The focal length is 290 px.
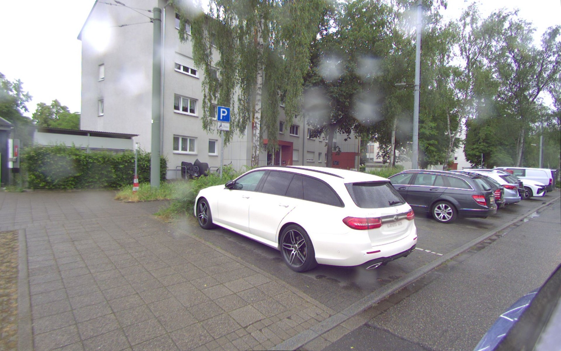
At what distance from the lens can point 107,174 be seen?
12230mm

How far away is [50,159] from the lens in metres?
10.9

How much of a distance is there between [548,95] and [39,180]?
141 ft

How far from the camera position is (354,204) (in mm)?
3782

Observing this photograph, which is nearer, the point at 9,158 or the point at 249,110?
the point at 9,158

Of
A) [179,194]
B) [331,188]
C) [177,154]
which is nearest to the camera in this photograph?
[331,188]

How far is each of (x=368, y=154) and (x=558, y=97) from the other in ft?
117

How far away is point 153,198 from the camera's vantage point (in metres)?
9.59

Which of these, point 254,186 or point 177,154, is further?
point 177,154

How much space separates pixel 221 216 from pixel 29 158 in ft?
30.4

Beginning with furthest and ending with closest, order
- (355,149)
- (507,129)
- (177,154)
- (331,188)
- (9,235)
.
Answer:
(355,149)
(507,129)
(177,154)
(9,235)
(331,188)

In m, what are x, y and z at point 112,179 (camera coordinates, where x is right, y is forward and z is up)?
(-6.95, 12.30, -0.29)

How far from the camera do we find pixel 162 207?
27.0ft

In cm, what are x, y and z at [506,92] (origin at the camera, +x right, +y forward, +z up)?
(2289, 2889, 762)

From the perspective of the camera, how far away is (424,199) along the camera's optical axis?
28.8ft

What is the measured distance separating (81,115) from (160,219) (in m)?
22.7

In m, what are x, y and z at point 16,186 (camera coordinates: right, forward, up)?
(-10.60, 11.80, -0.57)

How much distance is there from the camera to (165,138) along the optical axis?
1876 centimetres

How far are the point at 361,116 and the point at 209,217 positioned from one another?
2408cm

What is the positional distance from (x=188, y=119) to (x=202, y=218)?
15.1 meters

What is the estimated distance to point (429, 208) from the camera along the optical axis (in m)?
8.66

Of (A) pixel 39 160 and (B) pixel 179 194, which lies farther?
(A) pixel 39 160

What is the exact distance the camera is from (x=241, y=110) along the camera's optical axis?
14.1 m
